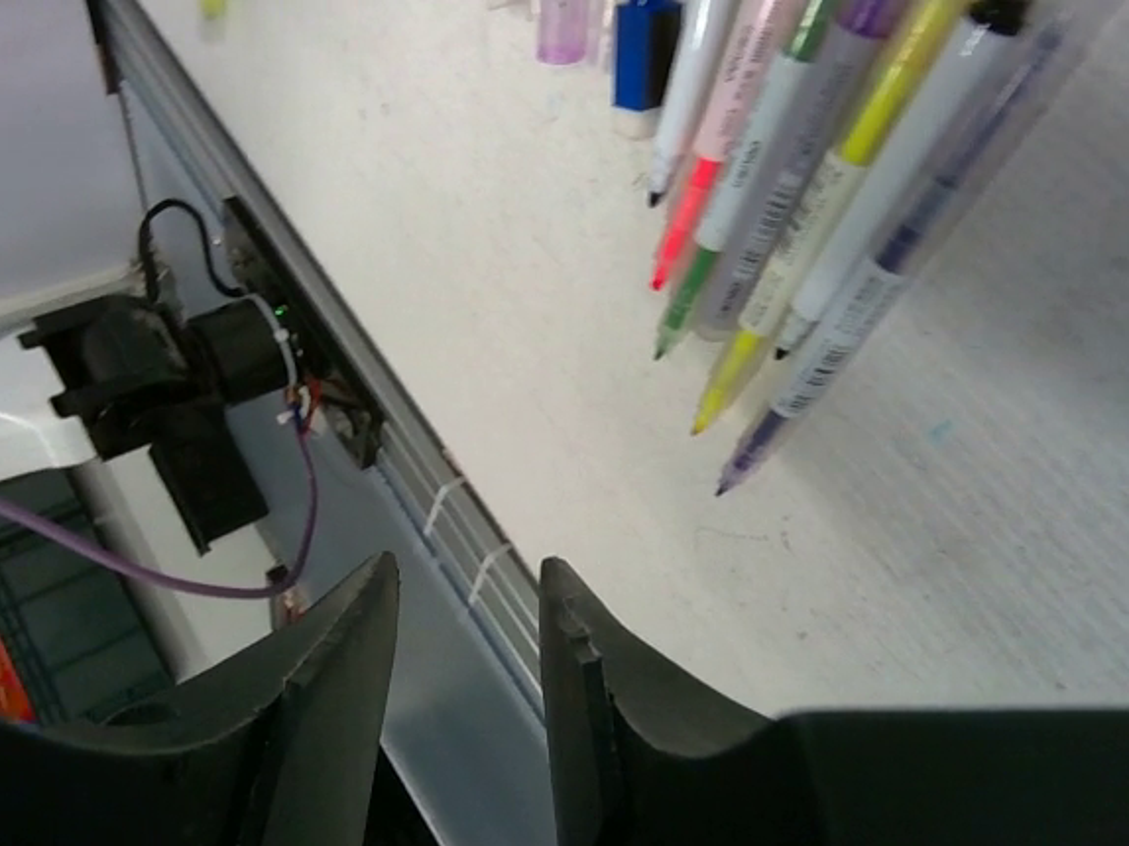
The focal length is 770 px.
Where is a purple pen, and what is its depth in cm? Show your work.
Position in the image: (567, 34)
Endpoints: (539, 32), (589, 32)
Size in the image = 589 − 539 = 50 px
Real size ≈ 1.3 cm
Distance from the camera = focal length × real size / size in the image = 770 × 1.3 / 50 = 20.0 cm
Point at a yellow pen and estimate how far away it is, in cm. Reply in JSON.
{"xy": [929, 40], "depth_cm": 13.7}
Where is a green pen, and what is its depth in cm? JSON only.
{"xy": [772, 132], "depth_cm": 16.6}
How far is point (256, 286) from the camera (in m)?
0.52
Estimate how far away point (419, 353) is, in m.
0.38
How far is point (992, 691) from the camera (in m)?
0.19
